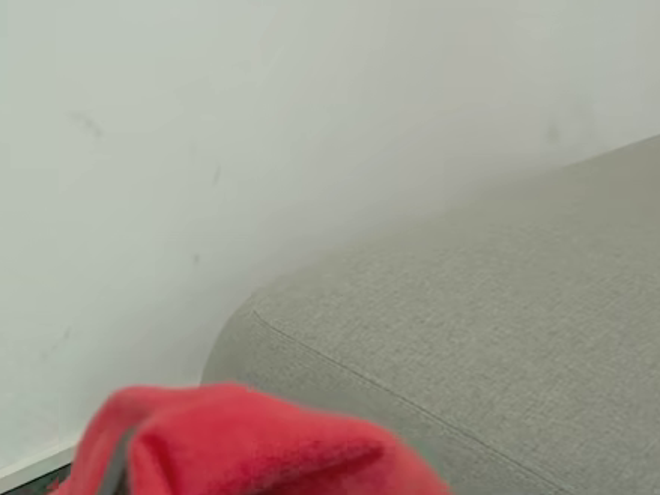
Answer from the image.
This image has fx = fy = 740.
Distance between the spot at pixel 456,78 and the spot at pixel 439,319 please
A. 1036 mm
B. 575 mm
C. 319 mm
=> B.
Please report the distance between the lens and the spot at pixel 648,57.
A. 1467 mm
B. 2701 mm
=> A.
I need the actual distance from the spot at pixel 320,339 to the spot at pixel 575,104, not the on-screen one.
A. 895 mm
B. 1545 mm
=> A.
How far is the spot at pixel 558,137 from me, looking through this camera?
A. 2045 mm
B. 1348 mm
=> B.
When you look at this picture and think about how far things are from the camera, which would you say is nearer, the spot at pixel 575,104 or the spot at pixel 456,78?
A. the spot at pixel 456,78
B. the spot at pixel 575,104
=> A.
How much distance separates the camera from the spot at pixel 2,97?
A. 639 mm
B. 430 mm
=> A.
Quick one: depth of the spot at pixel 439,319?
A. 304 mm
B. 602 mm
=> B.
